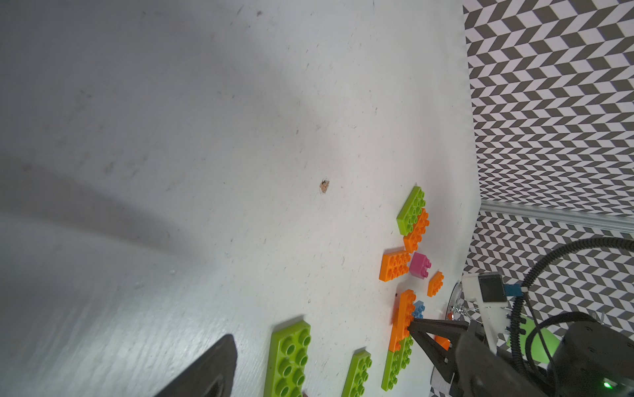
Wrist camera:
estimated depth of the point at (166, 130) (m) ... 0.100
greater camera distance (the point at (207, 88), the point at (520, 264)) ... point at (520, 264)
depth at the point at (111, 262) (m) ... 0.094
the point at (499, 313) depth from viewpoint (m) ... 0.279
